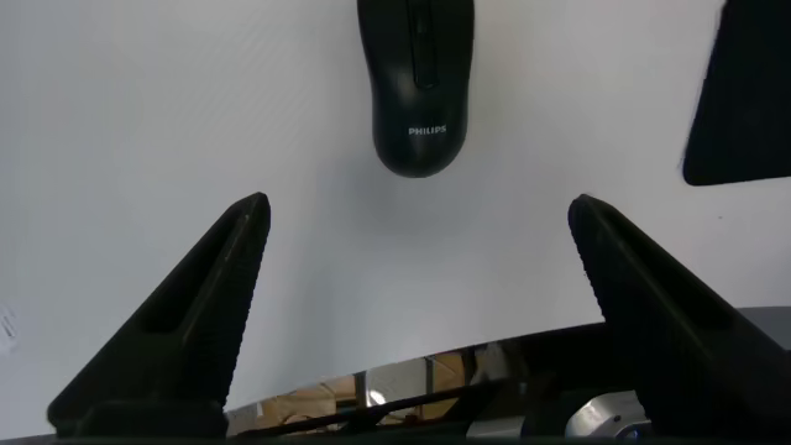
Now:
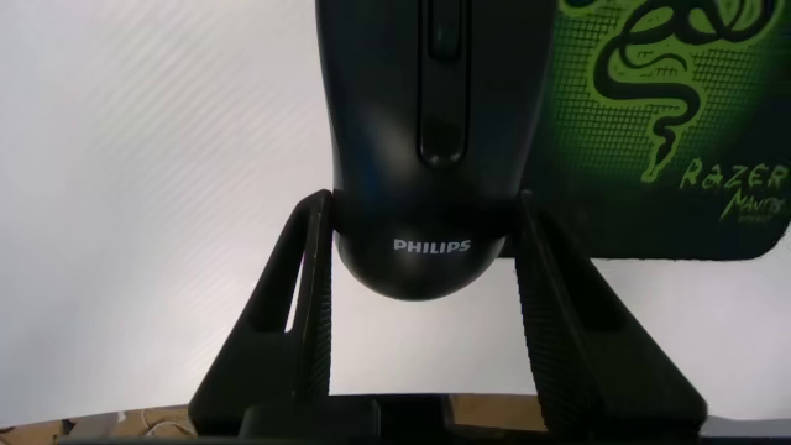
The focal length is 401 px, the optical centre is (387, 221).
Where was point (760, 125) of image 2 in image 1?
out of view
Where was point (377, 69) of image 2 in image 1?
moved
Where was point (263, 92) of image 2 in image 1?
[622, 60]
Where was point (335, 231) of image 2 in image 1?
on the gripper
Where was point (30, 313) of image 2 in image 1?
[411, 269]
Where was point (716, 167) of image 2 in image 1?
out of view
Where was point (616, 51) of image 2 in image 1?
out of view
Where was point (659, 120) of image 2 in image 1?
out of view
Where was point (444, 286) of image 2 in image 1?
on the gripper
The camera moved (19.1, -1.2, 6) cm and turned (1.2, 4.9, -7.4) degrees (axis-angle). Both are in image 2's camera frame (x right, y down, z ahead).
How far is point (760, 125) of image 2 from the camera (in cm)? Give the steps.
Same point in image 1: out of view, so can't triangulate
Estimated depth ≈ 23.0 cm
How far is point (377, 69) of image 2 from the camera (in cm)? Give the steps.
Same point in image 1: it moved, so can't triangulate
Estimated depth ≈ 8.9 cm
